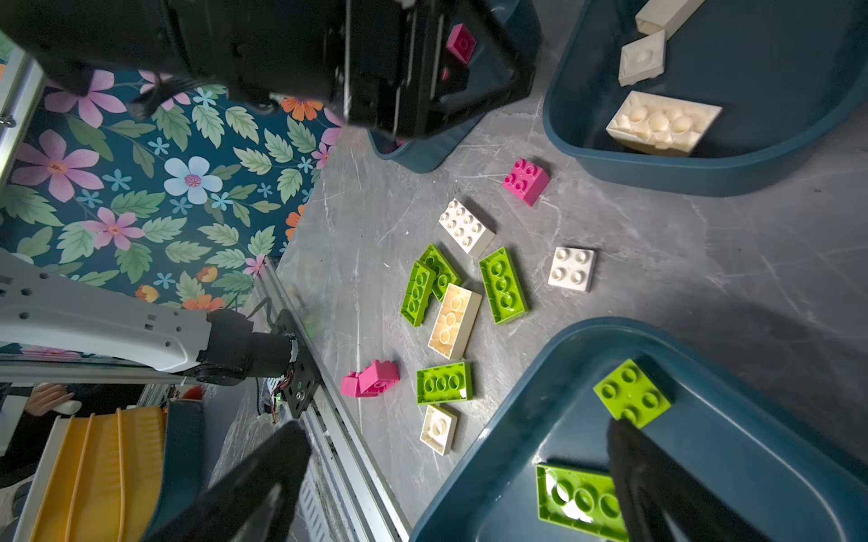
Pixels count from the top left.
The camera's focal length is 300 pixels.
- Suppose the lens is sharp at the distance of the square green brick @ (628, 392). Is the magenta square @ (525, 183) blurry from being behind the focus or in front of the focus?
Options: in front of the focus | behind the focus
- behind the focus
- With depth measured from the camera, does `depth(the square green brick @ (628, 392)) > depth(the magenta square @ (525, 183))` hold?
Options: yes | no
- no
